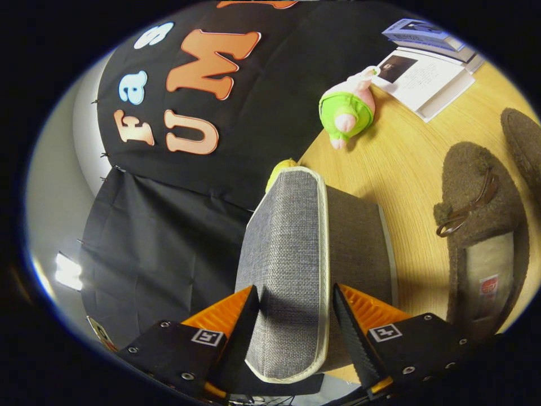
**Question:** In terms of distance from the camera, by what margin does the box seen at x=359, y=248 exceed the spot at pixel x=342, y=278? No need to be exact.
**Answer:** 32 mm

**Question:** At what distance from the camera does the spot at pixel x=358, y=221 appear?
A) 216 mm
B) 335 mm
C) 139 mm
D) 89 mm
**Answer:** A) 216 mm

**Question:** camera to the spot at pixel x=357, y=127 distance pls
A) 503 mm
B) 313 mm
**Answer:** B) 313 mm

